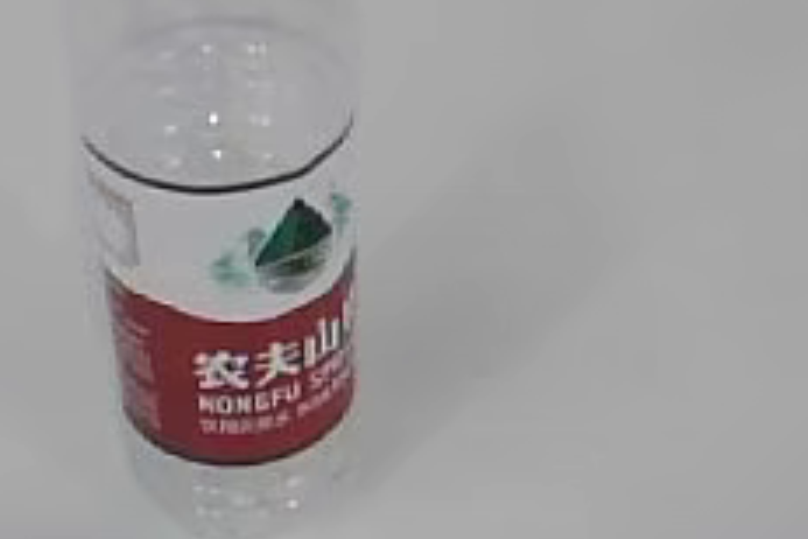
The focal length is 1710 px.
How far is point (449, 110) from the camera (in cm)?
60.2
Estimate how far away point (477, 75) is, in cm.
61.3
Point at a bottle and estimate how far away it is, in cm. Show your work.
Position in the image: (215, 1)
Opposite edges: (78, 122), (351, 122)
Span in the image = 351 − 78 = 273 px
Physical span ≈ 6.2 cm
Distance = focal length × physical span / span in the image = 1710 × 6.2 / 273 = 38.8 cm
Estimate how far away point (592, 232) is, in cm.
55.9
